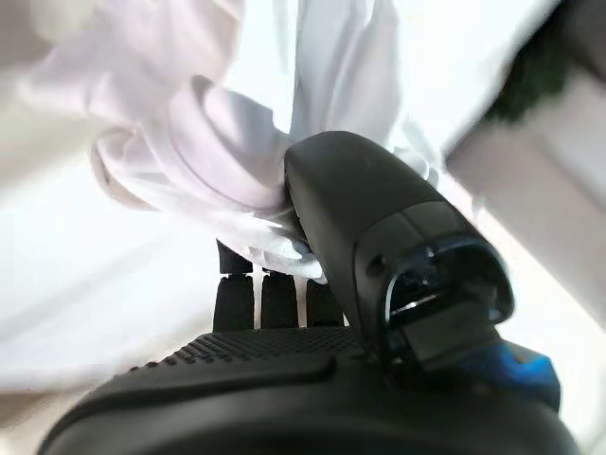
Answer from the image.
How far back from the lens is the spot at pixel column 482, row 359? approximately 4.6 centimetres
